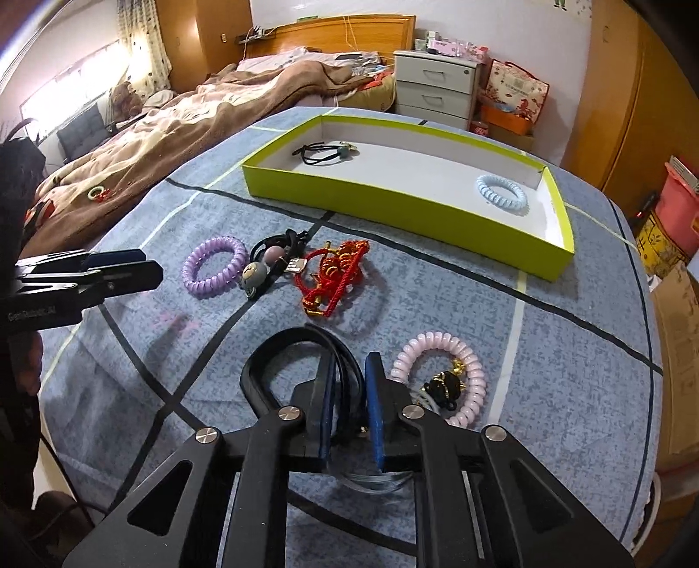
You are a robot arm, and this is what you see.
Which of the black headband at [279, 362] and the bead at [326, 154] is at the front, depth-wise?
The black headband
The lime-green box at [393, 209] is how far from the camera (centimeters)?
18.1 centimeters
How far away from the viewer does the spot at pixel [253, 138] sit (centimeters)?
32.9 centimeters
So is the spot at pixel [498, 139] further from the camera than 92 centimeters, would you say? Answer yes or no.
Yes
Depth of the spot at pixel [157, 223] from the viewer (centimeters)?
22.1 centimeters
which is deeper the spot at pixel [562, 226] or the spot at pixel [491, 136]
The spot at pixel [491, 136]
